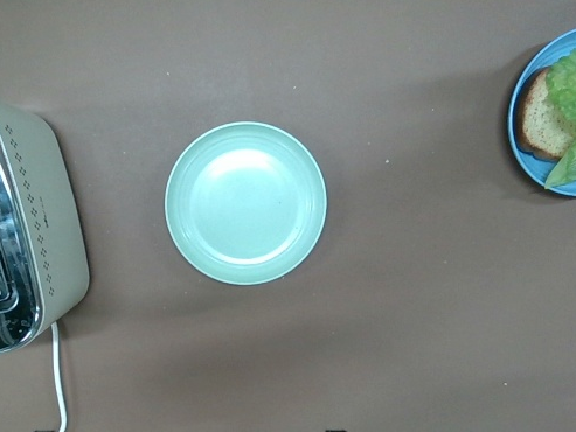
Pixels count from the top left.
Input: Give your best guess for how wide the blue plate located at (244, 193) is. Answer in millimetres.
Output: 199
